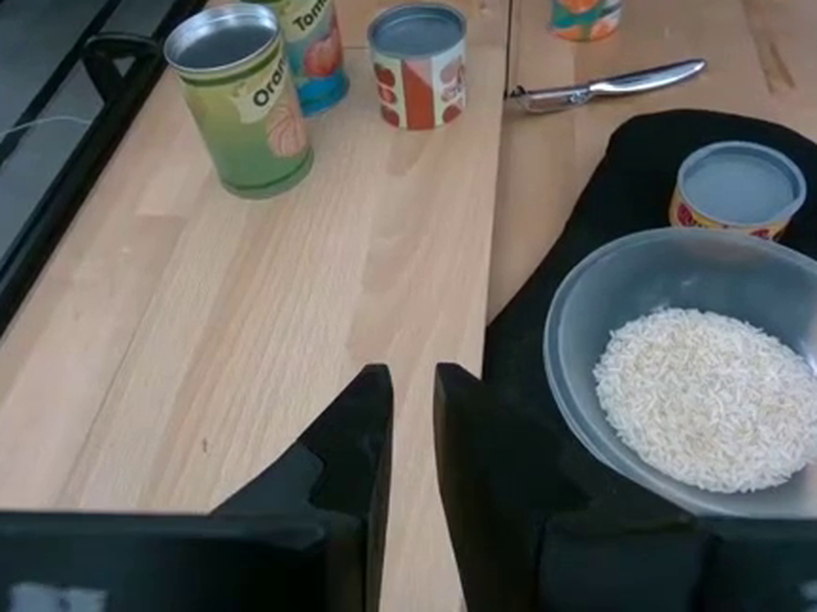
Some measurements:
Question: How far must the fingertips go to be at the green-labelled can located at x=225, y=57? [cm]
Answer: 30.7 centimeters

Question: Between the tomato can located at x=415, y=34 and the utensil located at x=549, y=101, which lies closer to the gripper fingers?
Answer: the tomato can

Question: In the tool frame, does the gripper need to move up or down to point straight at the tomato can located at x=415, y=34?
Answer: up

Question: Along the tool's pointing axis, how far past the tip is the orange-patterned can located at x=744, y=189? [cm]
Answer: 24.8 centimeters

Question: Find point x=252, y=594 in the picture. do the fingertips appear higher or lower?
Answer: higher

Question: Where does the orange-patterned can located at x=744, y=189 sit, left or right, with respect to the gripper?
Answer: right

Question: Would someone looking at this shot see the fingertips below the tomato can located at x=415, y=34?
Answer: yes

